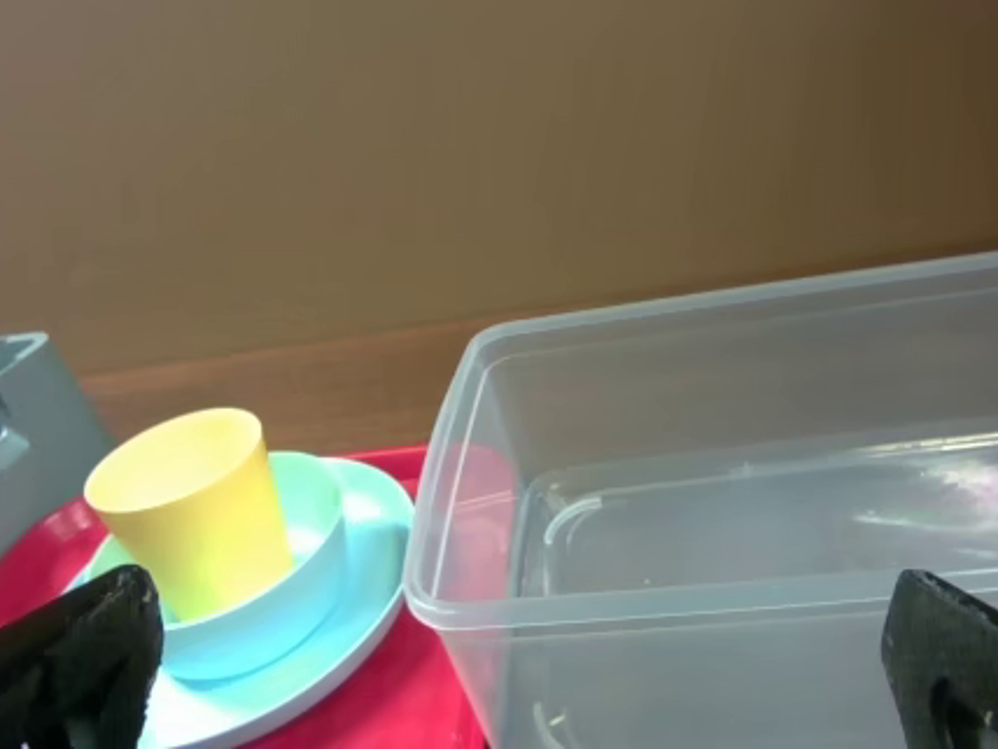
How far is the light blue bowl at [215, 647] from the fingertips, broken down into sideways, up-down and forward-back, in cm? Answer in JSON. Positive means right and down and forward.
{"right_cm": -12.9, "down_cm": 18.1, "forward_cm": 15.7}
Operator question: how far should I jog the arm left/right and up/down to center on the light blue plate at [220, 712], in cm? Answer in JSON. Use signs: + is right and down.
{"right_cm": -12.6, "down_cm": 20.4}
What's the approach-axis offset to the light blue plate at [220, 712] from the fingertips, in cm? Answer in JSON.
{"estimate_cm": 14.5}
